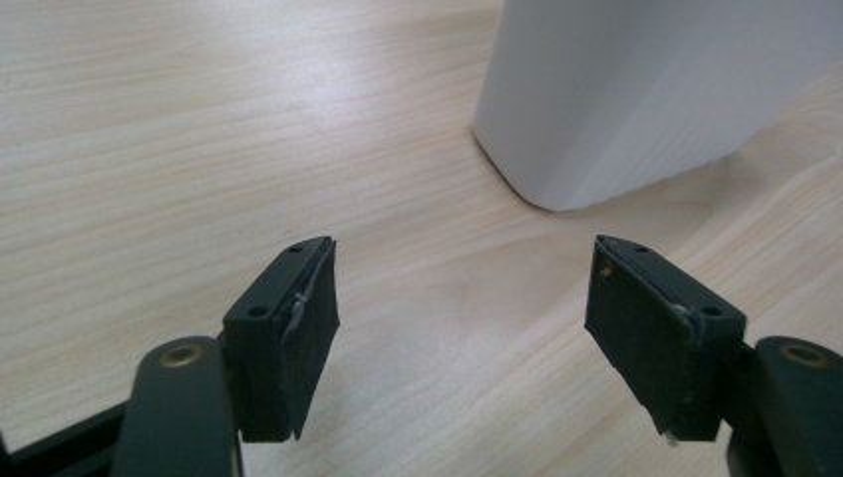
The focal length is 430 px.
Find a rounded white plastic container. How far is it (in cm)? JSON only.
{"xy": [633, 86], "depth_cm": 12.8}
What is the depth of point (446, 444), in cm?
12.6
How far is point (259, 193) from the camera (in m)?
0.167
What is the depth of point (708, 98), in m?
0.149
